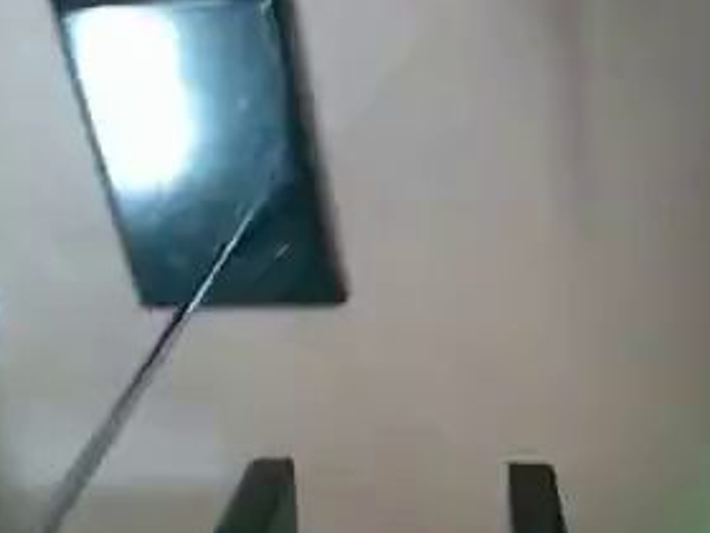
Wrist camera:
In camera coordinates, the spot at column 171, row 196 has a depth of 592 mm.
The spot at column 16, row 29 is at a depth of 563 mm.
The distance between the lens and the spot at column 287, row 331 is 644 mm.
